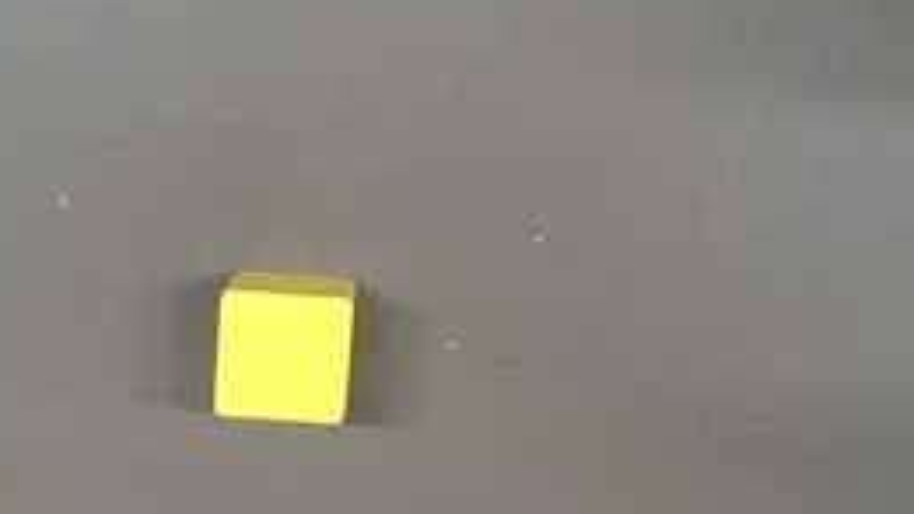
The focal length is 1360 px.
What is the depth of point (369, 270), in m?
0.554
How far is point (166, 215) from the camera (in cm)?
55.0
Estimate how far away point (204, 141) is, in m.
0.543
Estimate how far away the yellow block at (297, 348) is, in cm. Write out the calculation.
True size ≈ 5.3 cm
Edges: (216, 343), (356, 353)
Apparent size = √((356 − 216)² + (353 − 343)²) = 140 px
Distance = focal length × true size ÷ apparent size = 1360 × 5.3 ÷ 140 = 51.5 cm
